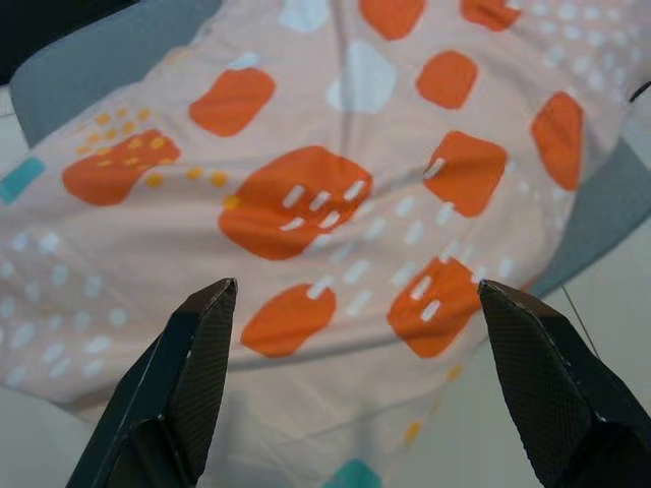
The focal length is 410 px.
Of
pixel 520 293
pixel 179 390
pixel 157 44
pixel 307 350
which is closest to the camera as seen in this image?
pixel 179 390

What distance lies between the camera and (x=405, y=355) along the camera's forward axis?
257 millimetres

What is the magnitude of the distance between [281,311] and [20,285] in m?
0.171

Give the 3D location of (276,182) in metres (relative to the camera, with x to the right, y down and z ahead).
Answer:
(-0.031, -0.034, 0.260)

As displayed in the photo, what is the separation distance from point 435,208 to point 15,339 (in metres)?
0.281

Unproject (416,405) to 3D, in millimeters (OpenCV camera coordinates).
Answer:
(59, 109, 268)

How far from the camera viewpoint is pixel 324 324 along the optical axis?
9.71 inches

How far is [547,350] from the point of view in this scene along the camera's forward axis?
79 mm

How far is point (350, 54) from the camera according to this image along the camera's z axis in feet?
0.986

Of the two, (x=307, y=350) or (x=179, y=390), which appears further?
(x=307, y=350)

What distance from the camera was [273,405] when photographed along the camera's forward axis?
24.7 centimetres

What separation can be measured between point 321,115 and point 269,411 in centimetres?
19.3

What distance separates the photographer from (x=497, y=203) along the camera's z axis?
0.278 metres

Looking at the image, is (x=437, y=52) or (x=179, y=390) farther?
(x=437, y=52)

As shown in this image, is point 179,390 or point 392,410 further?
point 392,410

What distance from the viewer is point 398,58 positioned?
11.75 inches

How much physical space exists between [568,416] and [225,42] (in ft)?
1.113

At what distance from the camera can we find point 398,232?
0.261 m

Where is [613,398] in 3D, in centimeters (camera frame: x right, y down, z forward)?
(4.9, 2.7, 7.0)

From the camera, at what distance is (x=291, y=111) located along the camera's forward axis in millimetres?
285

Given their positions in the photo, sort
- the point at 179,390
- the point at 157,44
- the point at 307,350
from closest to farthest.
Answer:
the point at 179,390, the point at 307,350, the point at 157,44

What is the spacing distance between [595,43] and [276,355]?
331mm

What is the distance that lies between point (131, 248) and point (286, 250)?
95mm
